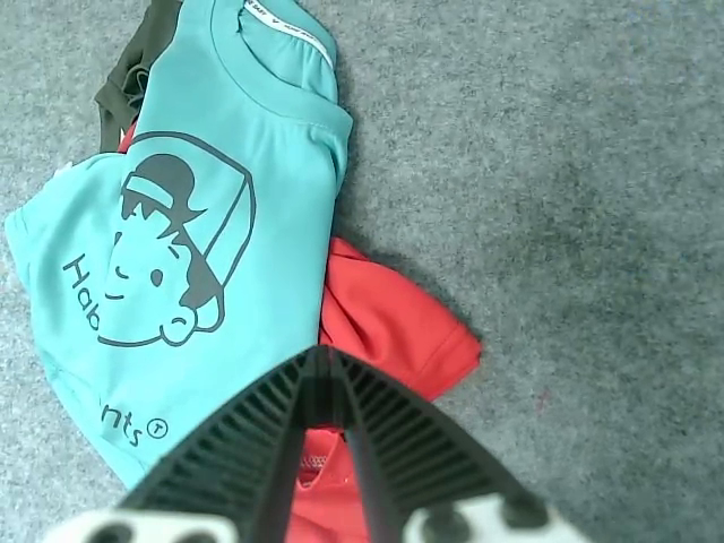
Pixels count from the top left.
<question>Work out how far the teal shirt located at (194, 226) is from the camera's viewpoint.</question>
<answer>29.4 centimeters</answer>
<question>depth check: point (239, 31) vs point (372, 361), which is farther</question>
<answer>point (239, 31)</answer>
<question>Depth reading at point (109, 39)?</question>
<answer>37.8 centimeters</answer>
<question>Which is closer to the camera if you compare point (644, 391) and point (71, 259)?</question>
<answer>point (644, 391)</answer>
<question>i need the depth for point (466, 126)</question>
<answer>31.2 centimeters</answer>
